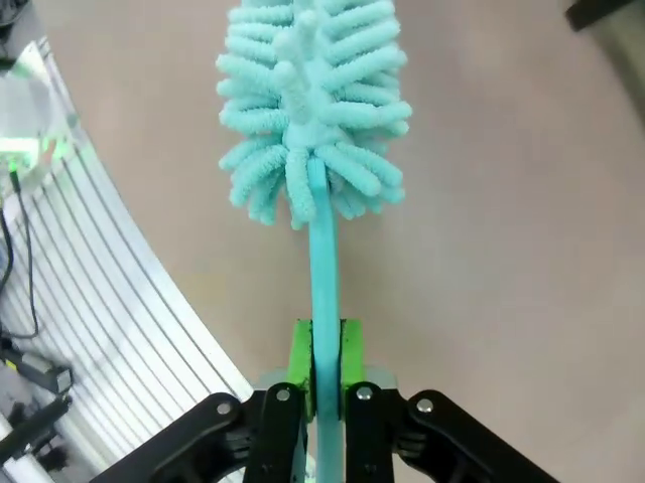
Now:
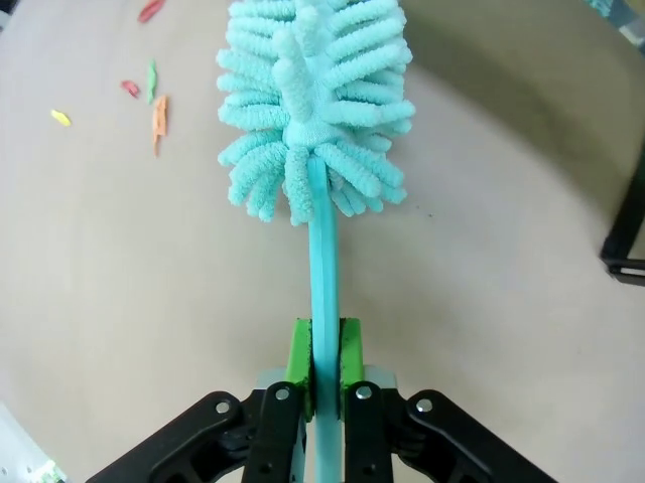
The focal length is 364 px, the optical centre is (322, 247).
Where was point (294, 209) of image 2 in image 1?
moved
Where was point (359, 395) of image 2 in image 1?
on the gripper
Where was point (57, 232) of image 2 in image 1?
out of view
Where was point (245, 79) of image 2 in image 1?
moved
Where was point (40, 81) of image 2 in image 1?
out of view
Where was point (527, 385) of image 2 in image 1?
[505, 58]
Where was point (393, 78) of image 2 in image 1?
moved
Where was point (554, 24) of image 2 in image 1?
out of view
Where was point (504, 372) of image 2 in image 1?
[489, 39]
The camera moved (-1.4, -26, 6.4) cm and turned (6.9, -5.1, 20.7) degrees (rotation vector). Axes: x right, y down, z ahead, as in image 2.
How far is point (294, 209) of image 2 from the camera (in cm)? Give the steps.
In image 1: it moved, so can't triangulate
Estimated depth ≈ 11.4 cm
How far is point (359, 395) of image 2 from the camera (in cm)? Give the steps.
In image 1: it moves with the camera, so can't triangulate
Estimated depth ≈ 9.6 cm
